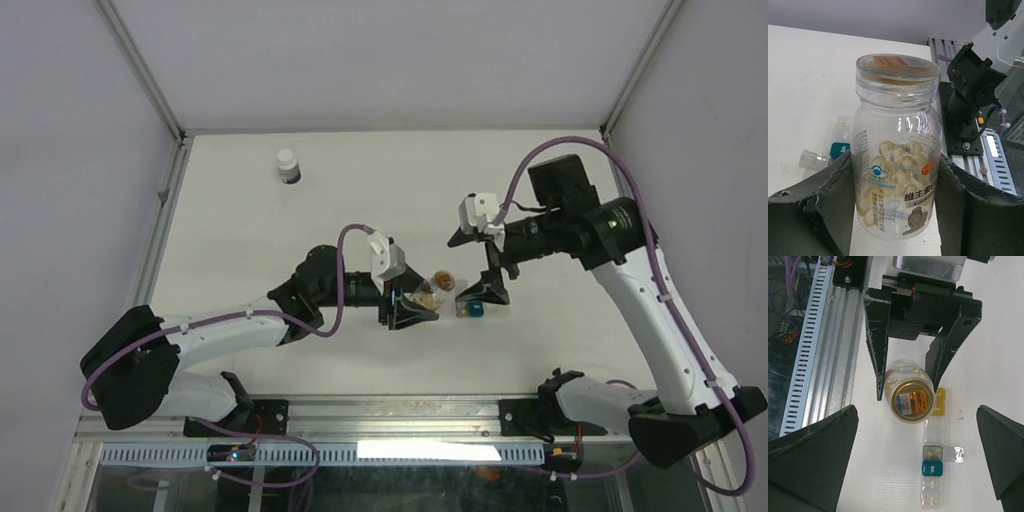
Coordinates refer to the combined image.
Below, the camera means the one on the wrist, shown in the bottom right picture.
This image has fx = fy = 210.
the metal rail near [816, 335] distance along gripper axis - 290 mm
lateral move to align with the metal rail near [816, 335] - left 226 mm
